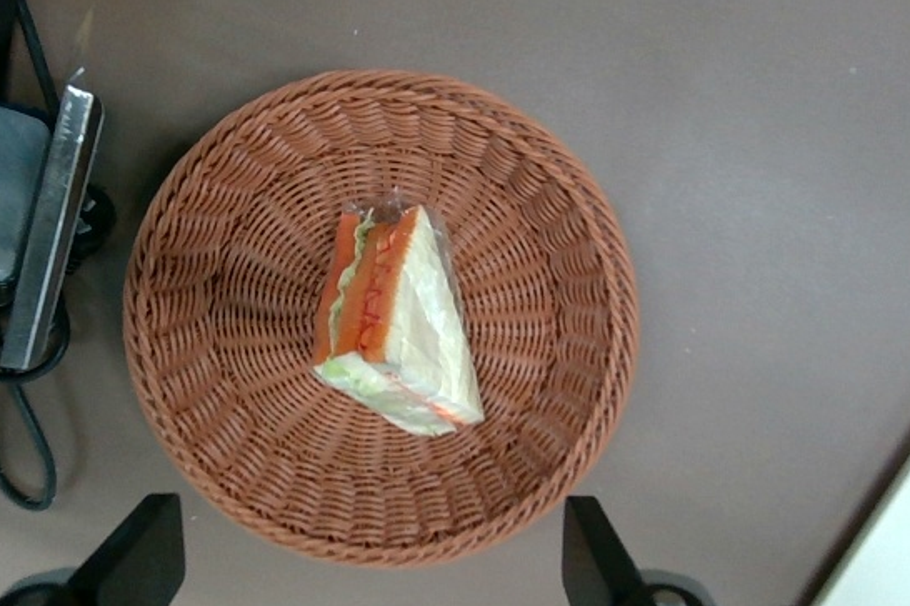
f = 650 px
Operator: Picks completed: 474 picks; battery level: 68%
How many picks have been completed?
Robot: 474 picks
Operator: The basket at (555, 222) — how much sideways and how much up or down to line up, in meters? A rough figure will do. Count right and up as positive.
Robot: [0.09, 0.06]
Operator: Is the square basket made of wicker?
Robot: It's wicker, but round, not square.
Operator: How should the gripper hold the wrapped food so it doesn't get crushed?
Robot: Grip it gently, with light pressure.
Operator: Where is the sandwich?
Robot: The sandwich is in the round wicker basket.
